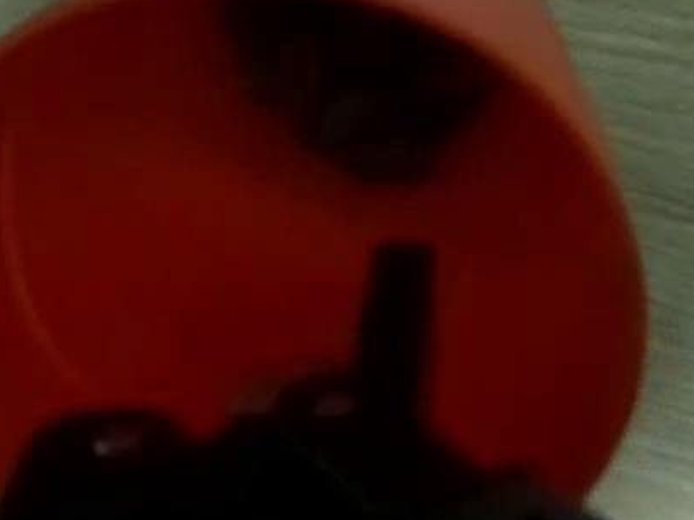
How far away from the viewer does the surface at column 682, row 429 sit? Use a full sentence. Judging by eye, the surface at column 682, row 429 is 11.6 inches from the camera.
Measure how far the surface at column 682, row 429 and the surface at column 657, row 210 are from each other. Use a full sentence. The surface at column 682, row 429 and the surface at column 657, row 210 sit about 2.3 inches from each other.
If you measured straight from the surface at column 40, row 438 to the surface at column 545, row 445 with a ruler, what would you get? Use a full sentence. The distance of the surface at column 40, row 438 from the surface at column 545, row 445 is about 3.0 inches.
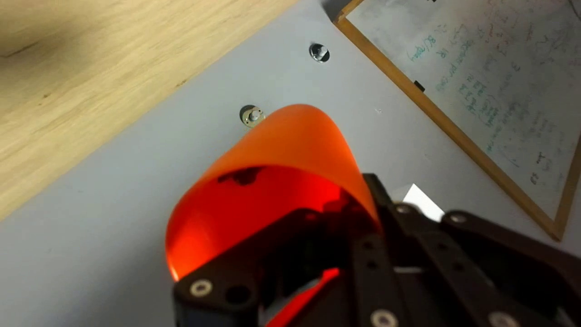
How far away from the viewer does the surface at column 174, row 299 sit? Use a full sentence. Judging by eye, the surface at column 174, row 299 is 3.2 inches from the camera.
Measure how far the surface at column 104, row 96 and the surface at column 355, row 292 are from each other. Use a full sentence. The surface at column 104, row 96 and the surface at column 355, row 292 sit about 16.2 inches from each other.
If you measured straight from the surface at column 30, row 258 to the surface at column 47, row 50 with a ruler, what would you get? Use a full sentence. The distance of the surface at column 30, row 258 from the surface at column 47, row 50 is about 15.3 inches.
